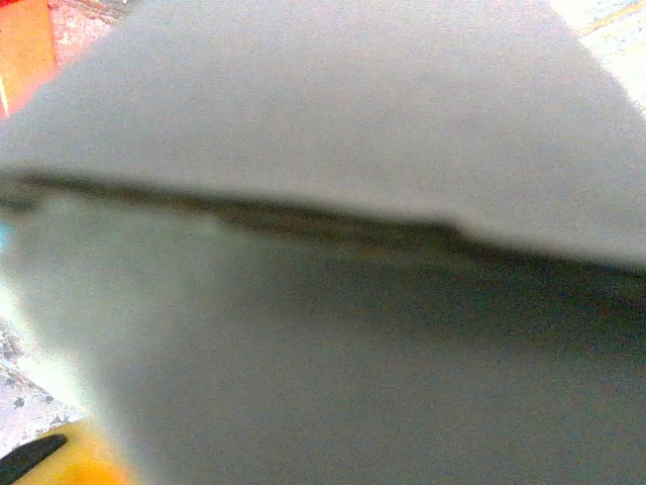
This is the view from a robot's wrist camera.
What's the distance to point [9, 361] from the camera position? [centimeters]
Roughly 44.1 cm
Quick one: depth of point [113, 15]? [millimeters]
Roughly 141 mm
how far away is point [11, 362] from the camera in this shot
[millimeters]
Roughly 440 mm
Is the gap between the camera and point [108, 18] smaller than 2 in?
No
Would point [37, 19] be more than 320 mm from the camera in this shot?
No
